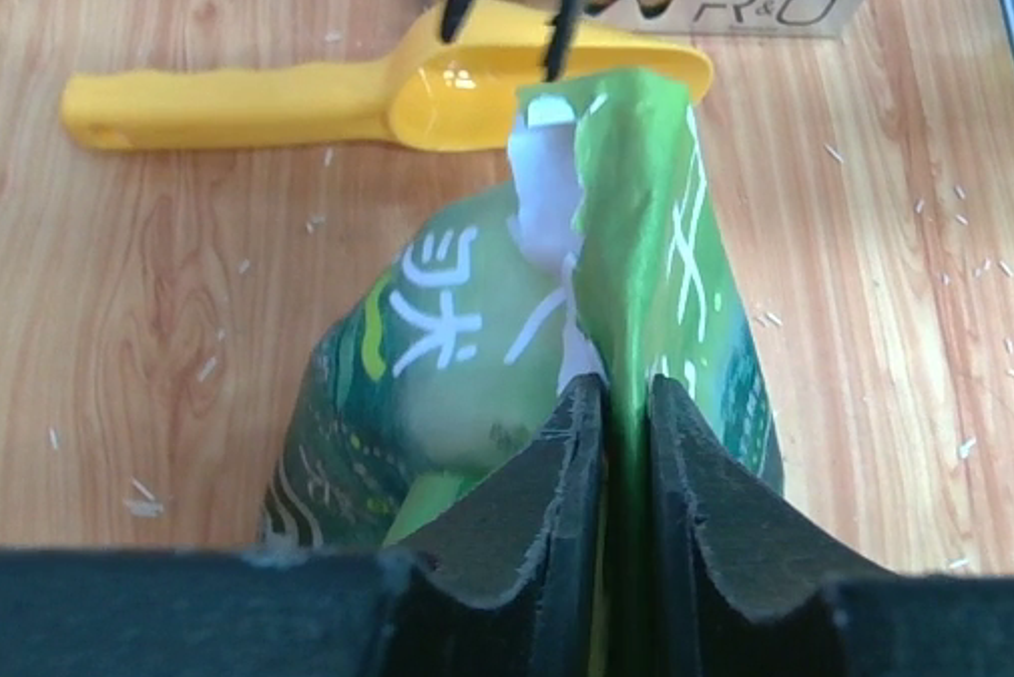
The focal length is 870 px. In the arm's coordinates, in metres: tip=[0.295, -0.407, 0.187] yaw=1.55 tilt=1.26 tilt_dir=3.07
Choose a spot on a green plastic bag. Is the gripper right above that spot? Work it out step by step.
Green plastic bag: pixel (436, 346)
Where the gripper would land: (623, 395)
Error right in the picture ≈ -0.034 m
Error up in the picture ≈ 0.016 m
Picture right, in the arm's axes = (cos(yaw), sin(yaw)) = (cos(1.55), sin(1.55)) = (0.021, 1.000)
Picture up, in the arm's axes = (-sin(yaw), cos(yaw)) = (-1.000, 0.021)
Move = error right · picture right + error up · picture up = -0.034 · (0.021, 1.000) + 0.016 · (-1.000, 0.021) = (-0.017, -0.034) m
Goal = tip + move = (0.295, -0.407) + (-0.017, -0.034) = (0.278, -0.441) m
Length of the move = √((-0.017)² + (-0.034)²) = 0.038 m
Lined up (within 0.02 m)? 0.038 ≥ 0.02, so no
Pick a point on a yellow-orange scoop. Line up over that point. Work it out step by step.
Yellow-orange scoop: pixel (424, 99)
Where the gripper would land: (623, 395)
Error right in the picture ≈ -0.052 m
Error up in the picture ≈ 0.139 m
Picture right, in the arm's axes = (cos(yaw), sin(yaw)) = (cos(1.55), sin(1.55)) = (0.021, 1.000)
Picture up, in the arm's axes = (-sin(yaw), cos(yaw)) = (-1.000, 0.021)
Move = error right · picture right + error up · picture up = -0.052 · (0.021, 1.000) + 0.139 · (-1.000, 0.021) = (-0.140, -0.049) m
Goal = tip + move = (0.295, -0.407) + (-0.140, -0.049) = (0.155, -0.456) m
Length of the move = √((-0.140)² + (-0.049)²) = 0.148 m
Lined up before the move (within 0.02 m)? 0.148 ≥ 0.02, so no
